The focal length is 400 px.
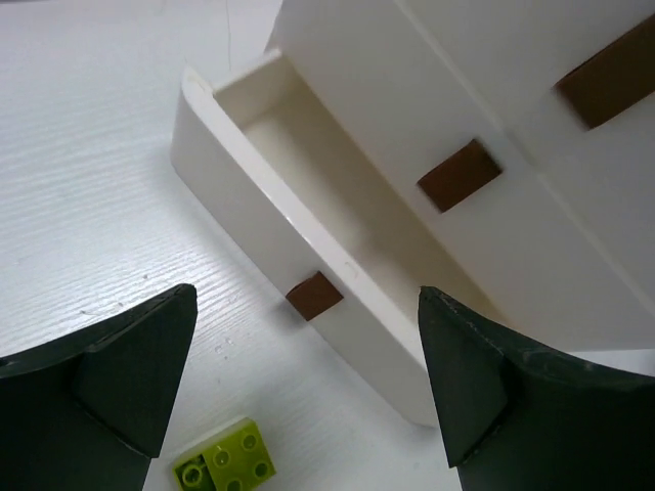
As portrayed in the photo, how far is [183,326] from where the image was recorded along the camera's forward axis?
13.8 centimetres

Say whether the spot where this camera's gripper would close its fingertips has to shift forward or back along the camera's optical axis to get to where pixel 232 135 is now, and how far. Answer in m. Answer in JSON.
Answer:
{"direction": "forward", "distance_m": 0.054}

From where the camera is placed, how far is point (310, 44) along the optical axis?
212 millimetres

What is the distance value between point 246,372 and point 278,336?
0.101 feet

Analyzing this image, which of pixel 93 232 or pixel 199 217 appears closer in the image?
pixel 93 232

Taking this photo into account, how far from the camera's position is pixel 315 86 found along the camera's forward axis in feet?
0.742

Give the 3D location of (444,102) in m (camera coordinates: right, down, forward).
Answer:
(0.056, -0.066, 0.180)

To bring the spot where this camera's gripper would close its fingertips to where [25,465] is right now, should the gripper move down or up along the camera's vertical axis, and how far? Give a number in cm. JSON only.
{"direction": "down", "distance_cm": 2.0}

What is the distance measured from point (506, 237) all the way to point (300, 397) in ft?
0.510

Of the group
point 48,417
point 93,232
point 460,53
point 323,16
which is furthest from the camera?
point 93,232

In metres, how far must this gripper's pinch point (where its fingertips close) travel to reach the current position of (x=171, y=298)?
0.047

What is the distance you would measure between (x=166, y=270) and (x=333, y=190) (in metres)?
0.129

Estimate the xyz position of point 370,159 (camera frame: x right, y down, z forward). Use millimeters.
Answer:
(29, -52, 230)

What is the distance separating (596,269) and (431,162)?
9.2cm

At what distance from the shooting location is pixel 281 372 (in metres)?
0.255

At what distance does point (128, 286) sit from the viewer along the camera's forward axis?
233 millimetres

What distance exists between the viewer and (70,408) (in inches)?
3.01

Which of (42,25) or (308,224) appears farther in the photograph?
(42,25)

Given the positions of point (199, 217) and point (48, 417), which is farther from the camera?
point (199, 217)

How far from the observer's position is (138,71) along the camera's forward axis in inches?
10.69

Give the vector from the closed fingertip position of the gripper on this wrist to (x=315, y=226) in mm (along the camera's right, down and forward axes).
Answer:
(3, -28, 58)

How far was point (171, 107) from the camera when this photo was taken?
0.274m

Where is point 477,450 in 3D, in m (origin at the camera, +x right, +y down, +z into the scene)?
(0.037, 0.047, 0.093)

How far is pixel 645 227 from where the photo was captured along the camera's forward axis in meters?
0.161

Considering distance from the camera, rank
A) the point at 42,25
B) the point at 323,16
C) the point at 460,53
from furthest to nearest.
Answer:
the point at 42,25
the point at 323,16
the point at 460,53

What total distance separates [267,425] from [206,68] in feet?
0.823
